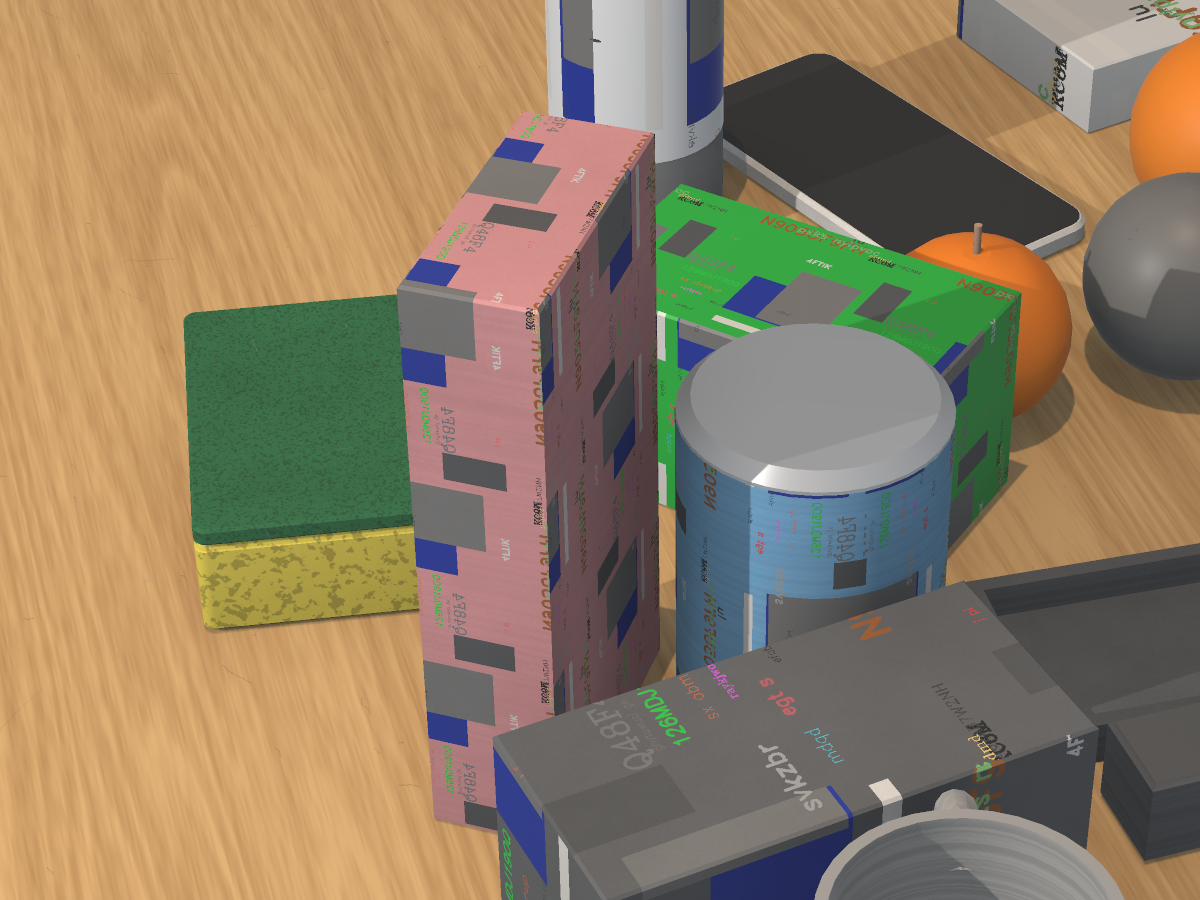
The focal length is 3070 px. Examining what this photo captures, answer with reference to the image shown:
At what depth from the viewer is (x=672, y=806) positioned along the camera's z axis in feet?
2.413

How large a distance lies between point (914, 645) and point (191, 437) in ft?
0.819

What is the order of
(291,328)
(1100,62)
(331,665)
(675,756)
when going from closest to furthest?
(675,756) → (331,665) → (291,328) → (1100,62)

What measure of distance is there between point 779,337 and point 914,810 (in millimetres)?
149

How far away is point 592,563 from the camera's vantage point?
0.808m

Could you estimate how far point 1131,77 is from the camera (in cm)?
111.6

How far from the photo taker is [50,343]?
102.6 cm

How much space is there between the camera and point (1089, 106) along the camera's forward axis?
1114 millimetres

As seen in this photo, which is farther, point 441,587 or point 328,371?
point 328,371

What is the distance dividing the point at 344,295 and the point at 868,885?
41.1 cm

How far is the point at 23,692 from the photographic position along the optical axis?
2.904ft

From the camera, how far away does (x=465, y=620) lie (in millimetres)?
791

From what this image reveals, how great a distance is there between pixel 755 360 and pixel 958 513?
132 millimetres

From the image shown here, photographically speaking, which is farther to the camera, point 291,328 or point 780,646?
point 291,328

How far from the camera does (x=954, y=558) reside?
926mm

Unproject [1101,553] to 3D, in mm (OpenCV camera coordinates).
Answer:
(151, 31, 927)

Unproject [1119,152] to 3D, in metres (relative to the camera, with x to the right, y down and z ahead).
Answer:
(0.188, -0.108, 1.110)
